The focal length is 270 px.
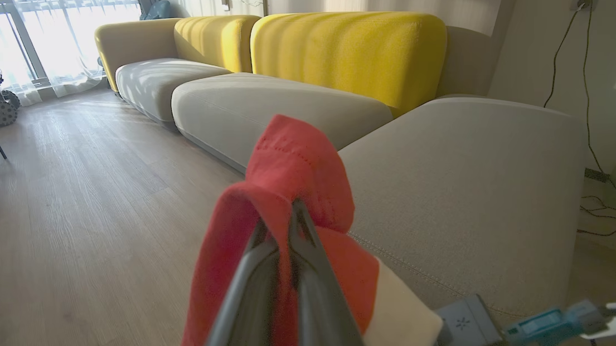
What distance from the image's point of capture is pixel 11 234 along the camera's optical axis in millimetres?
940

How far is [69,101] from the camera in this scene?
2.425 metres

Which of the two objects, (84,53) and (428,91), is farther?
(84,53)

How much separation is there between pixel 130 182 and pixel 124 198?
133 millimetres

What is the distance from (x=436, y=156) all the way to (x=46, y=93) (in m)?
3.525

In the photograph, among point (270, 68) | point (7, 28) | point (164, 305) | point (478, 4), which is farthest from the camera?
point (7, 28)

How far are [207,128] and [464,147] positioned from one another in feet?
3.411

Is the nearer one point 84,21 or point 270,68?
point 270,68

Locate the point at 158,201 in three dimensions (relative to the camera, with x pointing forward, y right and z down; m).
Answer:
(1.117, -0.635, 0.120)

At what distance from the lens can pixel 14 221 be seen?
1.003 metres

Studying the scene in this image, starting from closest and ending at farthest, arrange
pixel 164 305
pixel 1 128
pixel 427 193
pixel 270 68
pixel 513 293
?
pixel 513 293 < pixel 427 193 < pixel 164 305 < pixel 270 68 < pixel 1 128

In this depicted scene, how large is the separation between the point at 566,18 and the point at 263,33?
1423 mm

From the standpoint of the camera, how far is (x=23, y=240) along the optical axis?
91.6 centimetres

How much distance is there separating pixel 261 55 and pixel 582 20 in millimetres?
1509

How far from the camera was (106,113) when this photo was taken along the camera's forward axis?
2095mm

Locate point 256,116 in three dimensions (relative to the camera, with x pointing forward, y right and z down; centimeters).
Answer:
(102.2, -19.7, -21.5)

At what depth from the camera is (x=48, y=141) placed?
165.0 cm

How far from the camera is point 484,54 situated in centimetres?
118.2

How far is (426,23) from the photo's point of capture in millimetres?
1041

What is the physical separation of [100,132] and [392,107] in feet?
6.127

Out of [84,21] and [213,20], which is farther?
[84,21]

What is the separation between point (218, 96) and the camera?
1223mm

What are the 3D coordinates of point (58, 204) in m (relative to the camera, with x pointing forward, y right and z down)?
(1.102, -1.090, 0.139)
